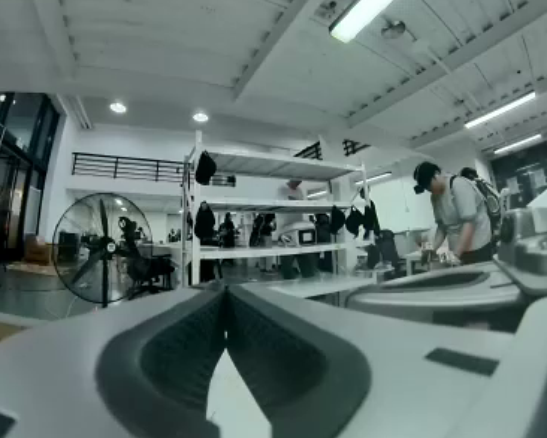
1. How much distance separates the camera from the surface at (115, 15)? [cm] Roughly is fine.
approx. 107 cm
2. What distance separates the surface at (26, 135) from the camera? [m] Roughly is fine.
approx. 2.95 m
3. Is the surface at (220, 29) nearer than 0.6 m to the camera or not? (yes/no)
no
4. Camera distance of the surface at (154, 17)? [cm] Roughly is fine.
approx. 120 cm
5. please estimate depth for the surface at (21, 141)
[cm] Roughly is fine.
approx. 281 cm
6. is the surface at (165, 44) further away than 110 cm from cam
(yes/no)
yes
